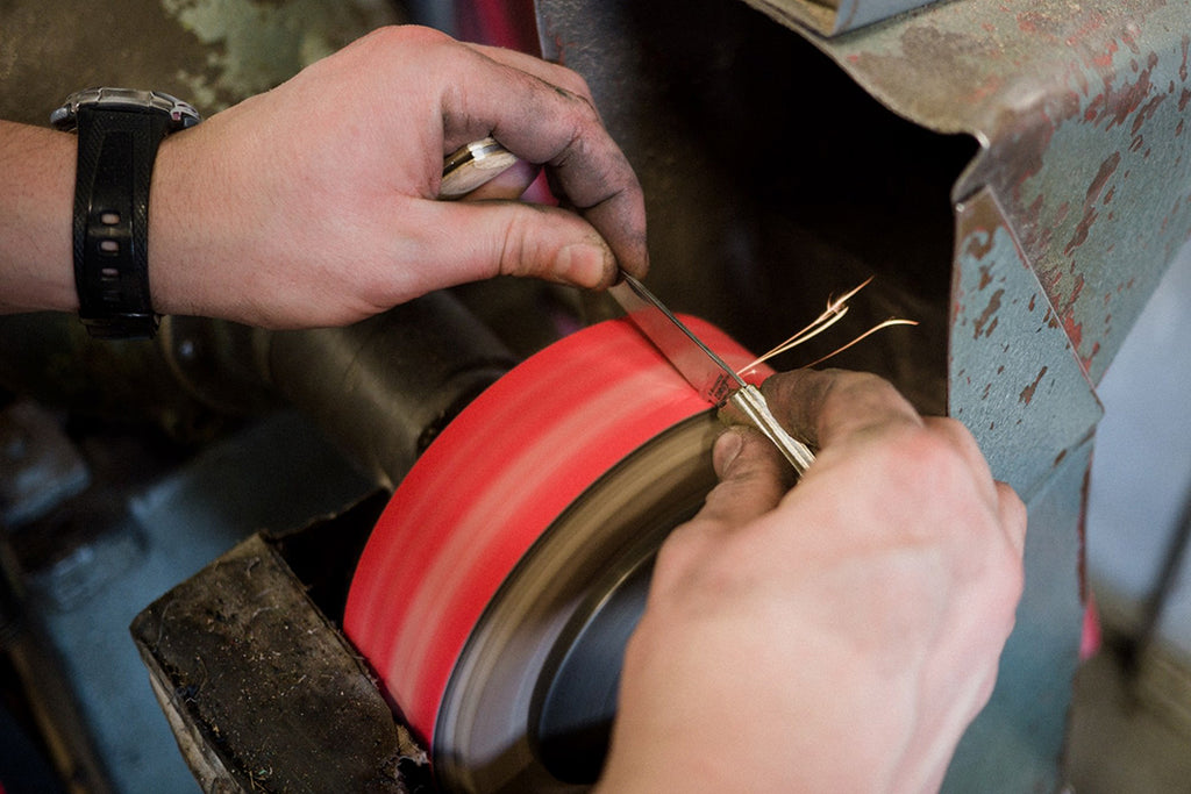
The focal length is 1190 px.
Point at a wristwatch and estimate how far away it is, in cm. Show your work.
Location: (116, 202)
Edge pixels: (109, 338), (121, 88)
Size in pixels = sqrt((121 - 109)^2 + (338 - 88)^2) = 250 px
Real size ≈ 6.3 cm
Depth = focal length * real size / size in pixels = 1190 * 6.3 / 250 = 30.0 cm
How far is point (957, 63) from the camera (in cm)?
24.2
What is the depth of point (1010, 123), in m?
0.230
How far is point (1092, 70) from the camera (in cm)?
24.8
